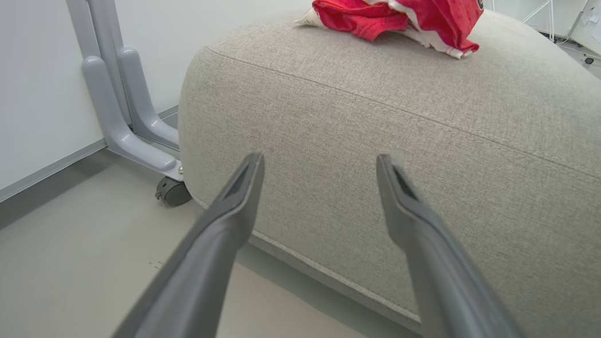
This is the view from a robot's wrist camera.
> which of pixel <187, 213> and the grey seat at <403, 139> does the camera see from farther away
pixel <187, 213>
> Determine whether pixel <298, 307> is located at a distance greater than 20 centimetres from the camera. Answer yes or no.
yes
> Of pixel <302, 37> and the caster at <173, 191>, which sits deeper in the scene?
the caster at <173, 191>
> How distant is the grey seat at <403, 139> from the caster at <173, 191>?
43.6 centimetres
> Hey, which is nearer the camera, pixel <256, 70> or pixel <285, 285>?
pixel <256, 70>
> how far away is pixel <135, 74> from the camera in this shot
54.7 centimetres
